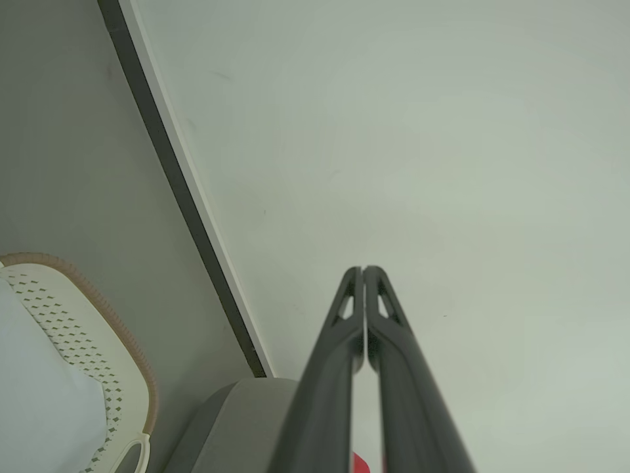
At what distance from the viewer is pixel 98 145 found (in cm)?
60.0

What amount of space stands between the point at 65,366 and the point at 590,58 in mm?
941

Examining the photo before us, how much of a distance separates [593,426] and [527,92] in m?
1.061

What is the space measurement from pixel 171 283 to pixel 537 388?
3.372 feet

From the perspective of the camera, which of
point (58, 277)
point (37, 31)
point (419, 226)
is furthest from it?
point (419, 226)

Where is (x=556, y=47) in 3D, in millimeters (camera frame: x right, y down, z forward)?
(407, -323, 493)

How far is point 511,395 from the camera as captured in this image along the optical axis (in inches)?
34.19

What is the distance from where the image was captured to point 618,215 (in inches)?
23.00

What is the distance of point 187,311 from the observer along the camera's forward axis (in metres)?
0.780

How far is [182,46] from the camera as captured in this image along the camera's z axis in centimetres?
62.3

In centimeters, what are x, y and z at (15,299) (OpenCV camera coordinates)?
(-34.9, 7.4, 40.0)

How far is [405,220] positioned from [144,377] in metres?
0.544

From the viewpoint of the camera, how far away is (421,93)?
0.573 meters

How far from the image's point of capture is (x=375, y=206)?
69.1cm

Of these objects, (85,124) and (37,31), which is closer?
(37,31)

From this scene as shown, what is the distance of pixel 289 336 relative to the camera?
0.925 metres

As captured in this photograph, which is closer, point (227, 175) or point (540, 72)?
point (540, 72)

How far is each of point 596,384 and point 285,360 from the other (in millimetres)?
919

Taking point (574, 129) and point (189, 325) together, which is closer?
point (574, 129)

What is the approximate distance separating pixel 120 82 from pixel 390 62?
51.2cm

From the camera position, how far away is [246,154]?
696mm

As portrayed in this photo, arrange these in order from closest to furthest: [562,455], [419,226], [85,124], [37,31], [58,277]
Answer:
[58,277] → [37,31] → [85,124] → [419,226] → [562,455]

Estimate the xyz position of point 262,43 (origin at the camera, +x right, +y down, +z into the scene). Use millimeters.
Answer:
(-91, -343, 593)
